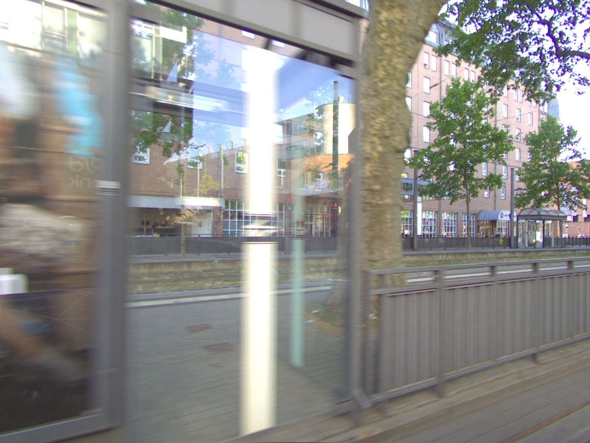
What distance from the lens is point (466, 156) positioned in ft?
72.6

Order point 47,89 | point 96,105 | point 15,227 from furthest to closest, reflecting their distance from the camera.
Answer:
1. point 96,105
2. point 47,89
3. point 15,227

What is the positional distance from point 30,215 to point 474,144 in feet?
88.7

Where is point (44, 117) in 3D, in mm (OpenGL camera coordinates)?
(-1046, 417, -1529)

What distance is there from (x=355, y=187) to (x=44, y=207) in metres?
1.71

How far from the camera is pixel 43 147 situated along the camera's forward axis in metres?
1.53

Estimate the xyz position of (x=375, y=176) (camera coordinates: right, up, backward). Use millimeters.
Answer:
(1070, 570, -4794)

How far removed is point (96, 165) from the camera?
1.56 meters

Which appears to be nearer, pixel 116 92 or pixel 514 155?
pixel 116 92

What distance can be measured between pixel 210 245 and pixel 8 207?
52.1ft

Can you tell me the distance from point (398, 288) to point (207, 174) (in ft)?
83.8

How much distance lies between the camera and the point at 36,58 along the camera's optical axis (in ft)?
4.71

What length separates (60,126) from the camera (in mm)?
1500

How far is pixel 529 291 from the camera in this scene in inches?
137

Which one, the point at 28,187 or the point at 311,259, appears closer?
the point at 28,187

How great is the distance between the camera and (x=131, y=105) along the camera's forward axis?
176 centimetres

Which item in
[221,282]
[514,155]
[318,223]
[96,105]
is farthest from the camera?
[514,155]

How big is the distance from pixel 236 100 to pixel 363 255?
10.8 ft

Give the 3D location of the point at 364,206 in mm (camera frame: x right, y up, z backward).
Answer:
(937, 195, -4847)

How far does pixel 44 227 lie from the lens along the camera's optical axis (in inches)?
57.1

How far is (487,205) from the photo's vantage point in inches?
1916

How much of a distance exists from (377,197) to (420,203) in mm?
39363

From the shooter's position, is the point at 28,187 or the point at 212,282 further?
the point at 212,282
